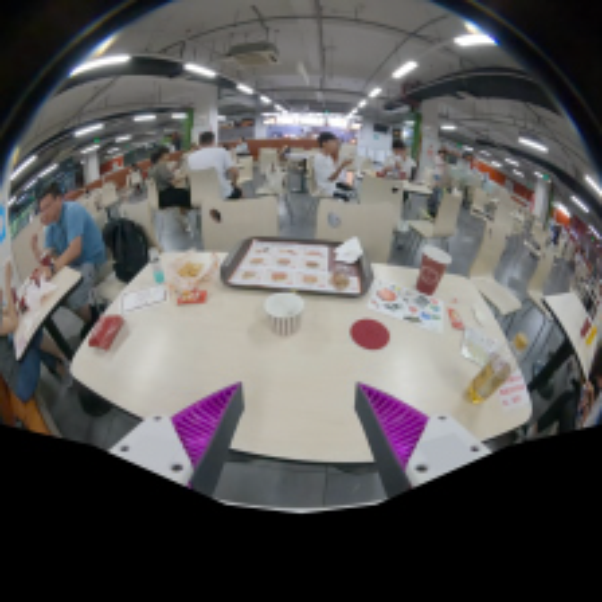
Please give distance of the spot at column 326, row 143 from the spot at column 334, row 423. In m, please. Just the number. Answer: 2.69
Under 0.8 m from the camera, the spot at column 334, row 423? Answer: yes
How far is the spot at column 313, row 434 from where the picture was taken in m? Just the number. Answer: 0.33
